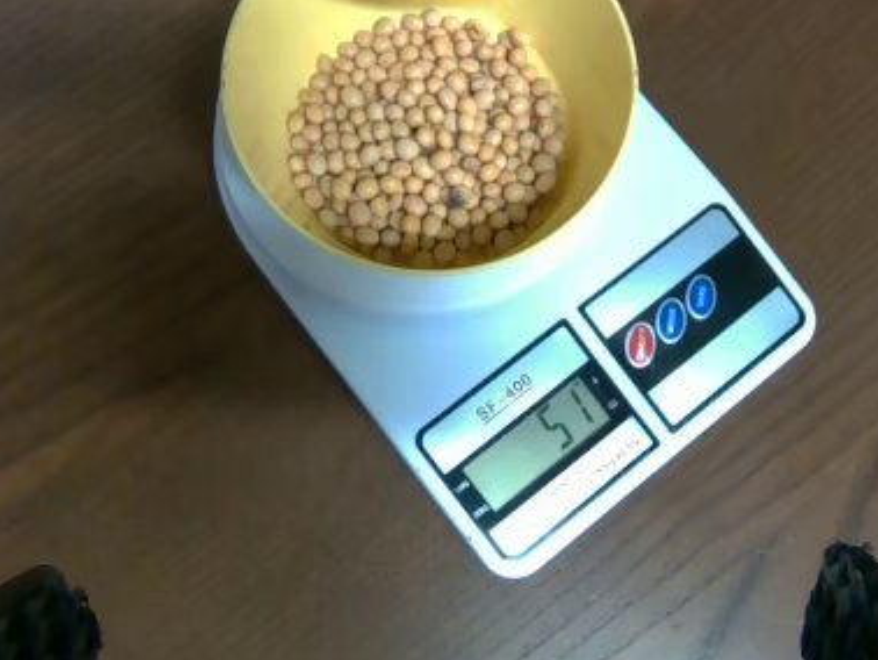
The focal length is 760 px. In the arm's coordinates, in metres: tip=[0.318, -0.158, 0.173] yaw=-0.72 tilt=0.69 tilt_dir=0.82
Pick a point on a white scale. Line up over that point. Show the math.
White scale: at (579, 375)
Where the gripper would land: (432, 553)
Error right in the picture: about 0.050 m
Error up in the picture: about 0.061 m
Picture right, in the arm's axes = (cos(yaw), sin(yaw)) = (cos(-0.72), sin(-0.72)) = (0.752, -0.659)
Picture up, in the arm's axes = (-sin(yaw), cos(yaw)) = (0.659, 0.752)
Move = error right * picture right + error up * picture up = 0.050 * (0.752, -0.659) + 0.061 * (0.659, 0.752) = (0.078, 0.013) m
Target = tip + move = (0.318, -0.158) + (0.078, 0.013) = (0.396, -0.145) m
Distance to move = sqrt(0.078^2 + 0.013^2) = 0.079 m
Lined up before moving (within 0.02 m)? 0.079 >= 0.02, so no
